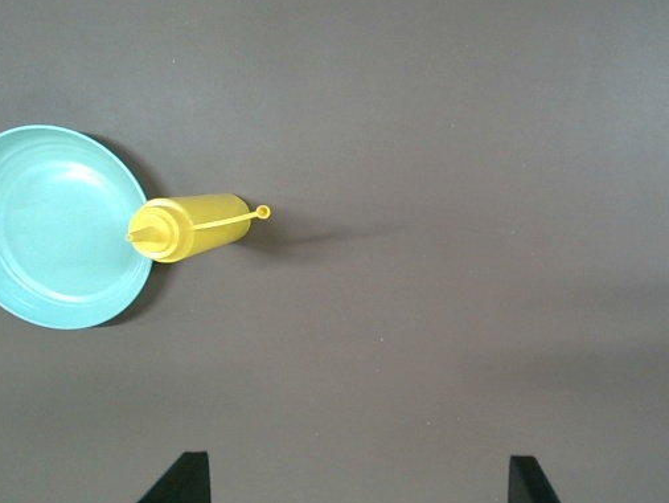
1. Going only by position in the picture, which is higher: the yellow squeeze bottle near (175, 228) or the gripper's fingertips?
The yellow squeeze bottle near (175, 228) is higher in the picture.
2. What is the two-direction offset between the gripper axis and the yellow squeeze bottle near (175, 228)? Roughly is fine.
It's 15 centimeters to the left and 7 centimeters up in the gripper's frame.
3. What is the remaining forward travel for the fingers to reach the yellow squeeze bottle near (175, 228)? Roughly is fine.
It's 22 centimeters.
